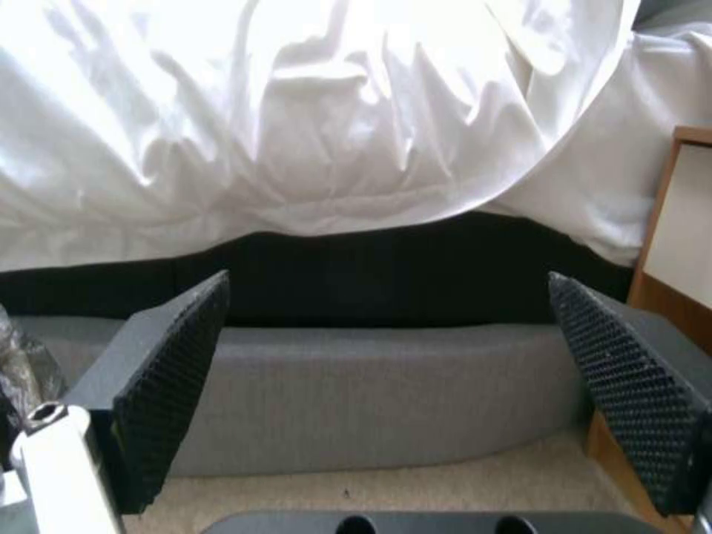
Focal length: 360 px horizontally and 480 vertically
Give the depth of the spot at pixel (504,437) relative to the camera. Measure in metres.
0.499 m

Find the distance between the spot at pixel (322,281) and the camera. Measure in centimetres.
40.3 cm

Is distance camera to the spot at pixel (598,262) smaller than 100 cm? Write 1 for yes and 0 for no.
1

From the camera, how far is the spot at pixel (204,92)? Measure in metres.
0.259 m

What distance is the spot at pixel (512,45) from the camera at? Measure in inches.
10.8 in

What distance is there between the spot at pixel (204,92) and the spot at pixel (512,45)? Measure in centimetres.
23.0 cm

